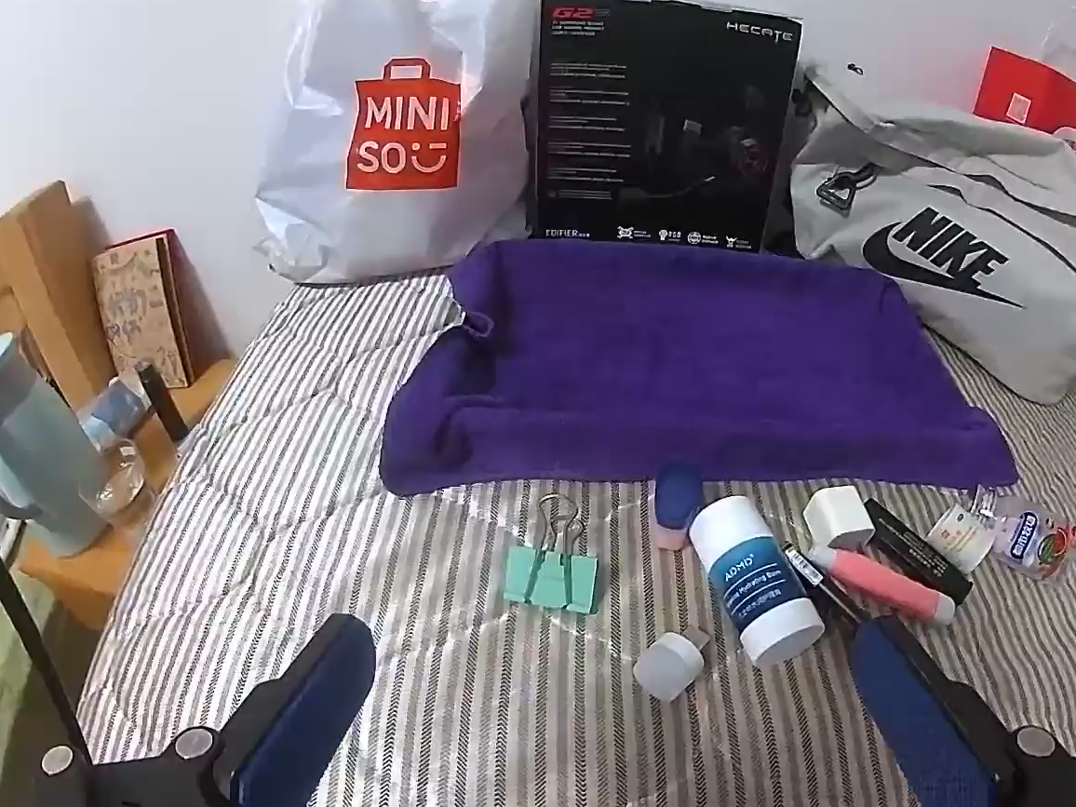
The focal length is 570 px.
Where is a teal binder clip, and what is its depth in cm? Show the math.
Pixel: (549, 575)
Endpoints: (518, 545), (595, 558)
Size in pixels = √((595 − 518)² + (558 − 545)²) = 78 px
True size ≈ 3.7 cm
Depth = focal length × true size ÷ size in pixels = 570 × 3.7 ÷ 78 = 27.0 cm
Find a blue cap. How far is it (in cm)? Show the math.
Pixel: (679, 483)
Endpoints: (678, 464), (678, 530)
Size in pixels = 530 − 464 = 66 px
True size ≈ 3.2 cm
Depth = focal length × true size ÷ size in pixels = 570 × 3.2 ÷ 66 = 27.6 cm
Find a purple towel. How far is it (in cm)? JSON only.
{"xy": [596, 361], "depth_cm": 37.6}
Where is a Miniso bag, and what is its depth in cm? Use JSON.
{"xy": [394, 164], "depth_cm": 35.8}
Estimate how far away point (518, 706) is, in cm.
22.1
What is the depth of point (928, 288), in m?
0.408
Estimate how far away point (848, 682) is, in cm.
23.3
